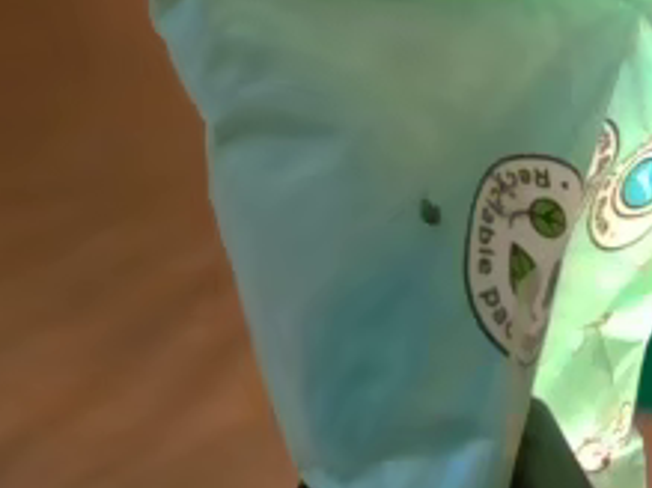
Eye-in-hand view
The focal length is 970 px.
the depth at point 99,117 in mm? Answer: That's 244 mm.
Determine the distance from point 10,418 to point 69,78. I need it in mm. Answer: Looks like 83 mm.
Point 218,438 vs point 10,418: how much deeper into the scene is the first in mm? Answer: Point 218,438 is farther by 42 mm.
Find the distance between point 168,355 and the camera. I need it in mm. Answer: 271 mm or so.
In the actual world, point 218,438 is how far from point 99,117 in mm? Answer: Somewhere around 100 mm.
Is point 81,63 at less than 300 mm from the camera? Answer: yes
